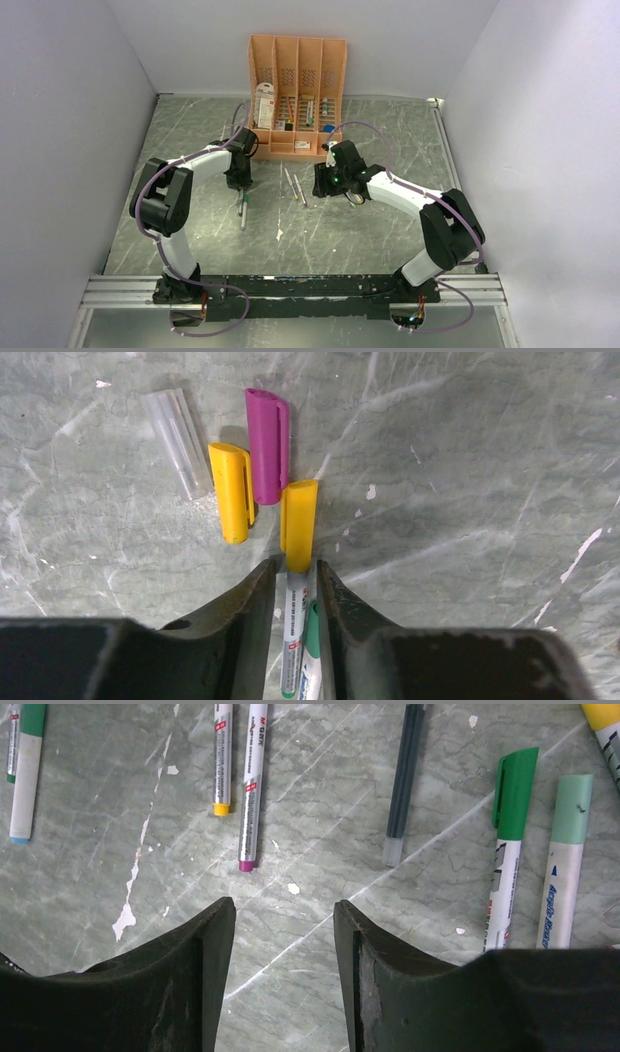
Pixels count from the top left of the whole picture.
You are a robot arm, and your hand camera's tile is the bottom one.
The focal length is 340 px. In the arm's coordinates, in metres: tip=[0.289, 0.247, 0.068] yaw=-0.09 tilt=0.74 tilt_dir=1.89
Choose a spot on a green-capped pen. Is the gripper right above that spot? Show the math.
Green-capped pen: at (511, 835)
Going straight down, the gripper lands at: (321, 876)
Error right in the image ≈ 0.095 m
Error up in the image ≈ 0.030 m
Image right, in the arm's axes = (cos(yaw), sin(yaw)) = (cos(-0.09), sin(-0.09)) = (0.996, -0.090)
Image up, in the arm's axes = (-sin(yaw), cos(yaw)) = (0.090, 0.996)
Move = error right × image right + error up × image up = 0.095 × (0.996, -0.090) + 0.030 × (0.090, 0.996) = (0.097, 0.021) m
Goal = tip + move = (0.289, 0.247) + (0.097, 0.021) = (0.386, 0.268) m
Length of the move = √(0.097² + 0.021²) = 0.099 m
Lined up (within 0.02 m)? 0.099 ≥ 0.02, so no
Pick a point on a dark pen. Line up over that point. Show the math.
Dark pen: at (406, 765)
Going straight down, the gripper lands at: (321, 876)
Error right in the image ≈ 0.046 m
Error up in the image ≈ 0.062 m
Image right, in the arm's axes = (cos(yaw), sin(yaw)) = (cos(-0.09), sin(-0.09)) = (0.996, -0.090)
Image up, in the arm's axes = (-sin(yaw), cos(yaw)) = (0.090, 0.996)
Move = error right × image right + error up × image up = 0.046 × (0.996, -0.090) + 0.062 × (0.090, 0.996) = (0.051, 0.058) m
Goal = tip + move = (0.289, 0.247) + (0.051, 0.058) = (0.340, 0.305) m
Length of the move = √(0.051² + 0.058²) = 0.077 m
Lined up already (within 0.02 m)? 0.077 ≥ 0.02, so no
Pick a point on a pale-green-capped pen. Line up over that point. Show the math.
Pale-green-capped pen: at (566, 858)
Going straight down, the gripper lands at: (321, 876)
Error right in the image ≈ 0.118 m
Error up in the image ≈ 0.020 m
Image right, in the arm's axes = (cos(yaw), sin(yaw)) = (cos(-0.09), sin(-0.09)) = (0.996, -0.090)
Image up, in the arm's axes = (-sin(yaw), cos(yaw)) = (0.090, 0.996)
Move = error right × image right + error up × image up = 0.118 × (0.996, -0.090) + 0.020 × (0.090, 0.996) = (0.119, 0.009) m
Goal = tip + move = (0.289, 0.247) + (0.119, 0.009) = (0.408, 0.256) m
Length of the move = √(0.119² + 0.009²) = 0.119 m
Lined up already (within 0.02 m)? 0.119 ≥ 0.02, so no
